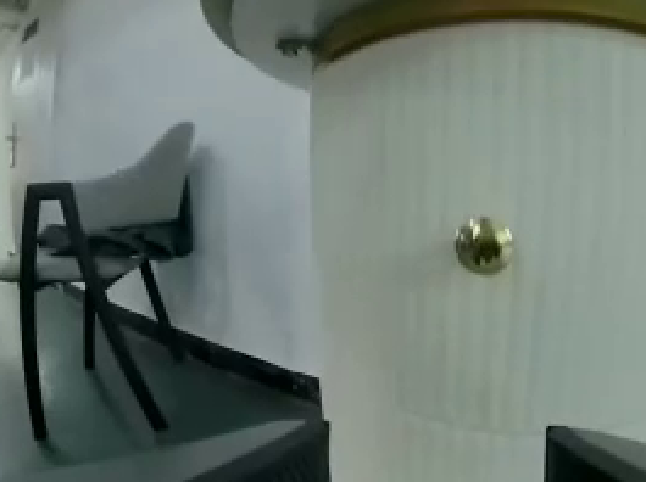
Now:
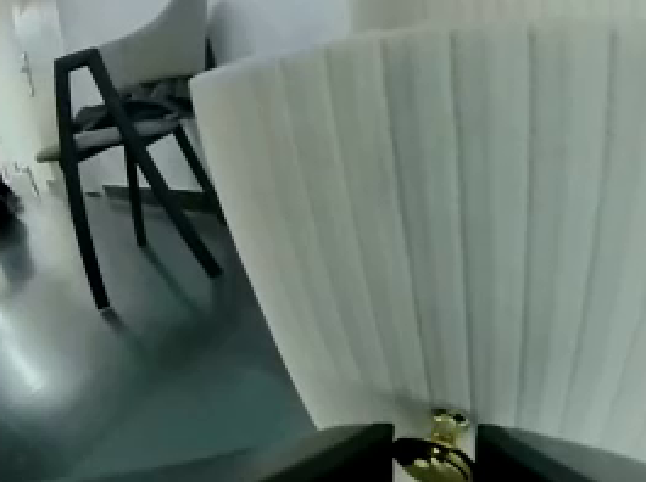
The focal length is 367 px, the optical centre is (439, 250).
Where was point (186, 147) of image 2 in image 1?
[149, 280]
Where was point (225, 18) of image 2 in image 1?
[206, 164]
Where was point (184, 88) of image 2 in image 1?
[154, 232]
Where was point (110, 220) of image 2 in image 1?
[64, 323]
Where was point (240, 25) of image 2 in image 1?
[220, 176]
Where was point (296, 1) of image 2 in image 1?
[276, 167]
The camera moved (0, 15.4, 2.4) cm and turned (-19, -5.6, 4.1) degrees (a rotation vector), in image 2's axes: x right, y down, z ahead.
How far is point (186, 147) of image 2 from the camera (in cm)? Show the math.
In image 1: (149, 280)
Lens distortion: too large to triangulate
Depth ≈ 106.1 cm
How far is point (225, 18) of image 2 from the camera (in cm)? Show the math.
In image 1: (206, 164)
Lens distortion: too large to triangulate
Depth ≈ 88.1 cm
